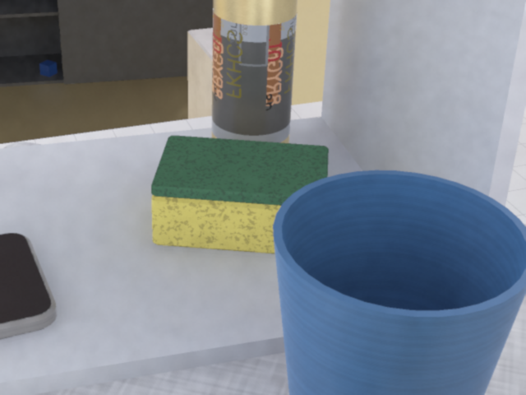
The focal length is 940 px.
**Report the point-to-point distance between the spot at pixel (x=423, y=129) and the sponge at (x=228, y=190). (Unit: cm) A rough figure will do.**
10 centimeters

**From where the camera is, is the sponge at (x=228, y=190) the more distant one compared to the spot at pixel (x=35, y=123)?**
No

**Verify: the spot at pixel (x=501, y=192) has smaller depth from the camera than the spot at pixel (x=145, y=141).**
Yes

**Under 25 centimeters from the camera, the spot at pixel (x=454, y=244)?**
No

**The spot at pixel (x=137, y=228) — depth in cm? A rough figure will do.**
49 centimeters

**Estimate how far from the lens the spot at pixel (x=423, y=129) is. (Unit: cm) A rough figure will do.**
46 centimeters

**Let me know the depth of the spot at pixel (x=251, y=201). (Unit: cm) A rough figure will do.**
45 centimeters

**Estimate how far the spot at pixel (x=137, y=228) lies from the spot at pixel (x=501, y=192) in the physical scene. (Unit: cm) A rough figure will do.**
19 centimeters

